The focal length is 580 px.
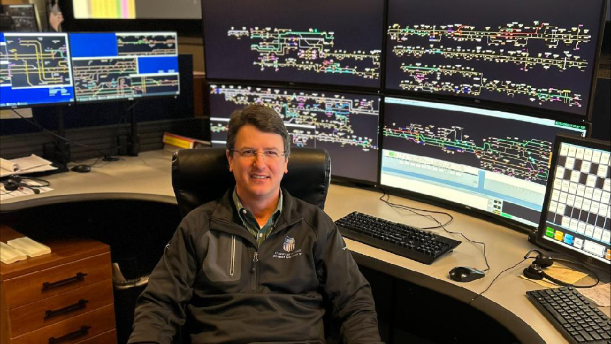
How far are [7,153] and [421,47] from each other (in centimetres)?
200

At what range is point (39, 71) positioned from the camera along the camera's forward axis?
2.67 m

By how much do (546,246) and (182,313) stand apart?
1.10 metres

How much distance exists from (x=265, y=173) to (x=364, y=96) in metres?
0.93

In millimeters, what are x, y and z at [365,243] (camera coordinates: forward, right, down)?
(1963, 205, 244)

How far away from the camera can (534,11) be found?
1904mm

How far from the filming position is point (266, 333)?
1.59 meters

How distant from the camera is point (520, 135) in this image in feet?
6.50

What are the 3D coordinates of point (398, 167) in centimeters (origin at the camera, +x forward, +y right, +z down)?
(240, 39, -2)

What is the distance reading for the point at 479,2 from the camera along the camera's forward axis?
204 cm

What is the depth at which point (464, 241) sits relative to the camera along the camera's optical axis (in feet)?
6.50

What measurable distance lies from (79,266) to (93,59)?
1.04 meters

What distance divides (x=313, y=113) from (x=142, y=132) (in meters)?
1.14

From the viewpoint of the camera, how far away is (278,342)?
159 centimetres

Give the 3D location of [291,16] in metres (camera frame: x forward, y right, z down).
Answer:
(2.57, -0.06, -0.69)

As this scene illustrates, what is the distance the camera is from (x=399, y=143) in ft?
7.77

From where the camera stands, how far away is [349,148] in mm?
2531

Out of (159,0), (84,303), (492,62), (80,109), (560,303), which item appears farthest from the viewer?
(159,0)

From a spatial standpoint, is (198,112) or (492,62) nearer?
(492,62)

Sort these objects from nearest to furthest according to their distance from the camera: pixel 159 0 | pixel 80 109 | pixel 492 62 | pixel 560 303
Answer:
pixel 560 303
pixel 492 62
pixel 80 109
pixel 159 0

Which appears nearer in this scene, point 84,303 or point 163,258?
point 163,258

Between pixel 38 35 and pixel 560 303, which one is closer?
pixel 560 303

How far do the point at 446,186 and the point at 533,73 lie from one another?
0.54 meters
